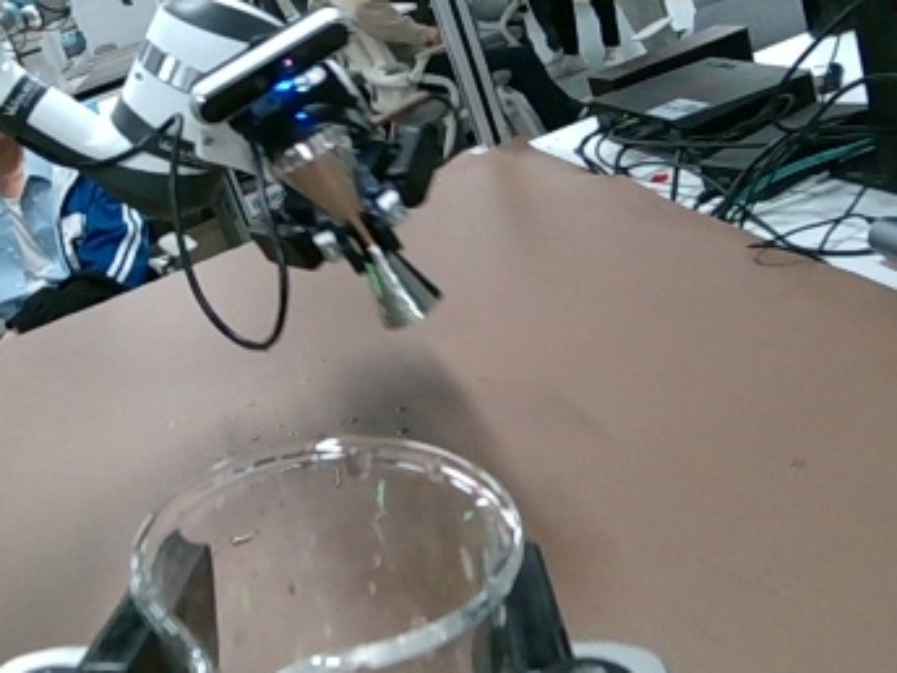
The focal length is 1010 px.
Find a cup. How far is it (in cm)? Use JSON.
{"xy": [342, 669], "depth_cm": 11.6}
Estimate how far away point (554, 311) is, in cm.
88.1
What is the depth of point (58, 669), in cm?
11.8
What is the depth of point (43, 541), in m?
0.79
